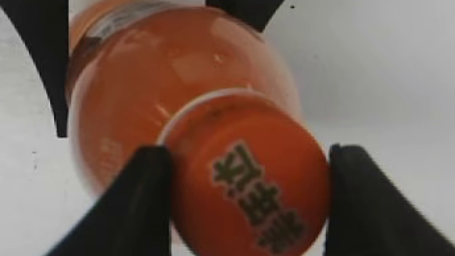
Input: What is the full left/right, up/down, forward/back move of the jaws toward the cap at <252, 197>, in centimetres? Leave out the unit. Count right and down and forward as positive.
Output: [0.0, -0.9, -1.1]
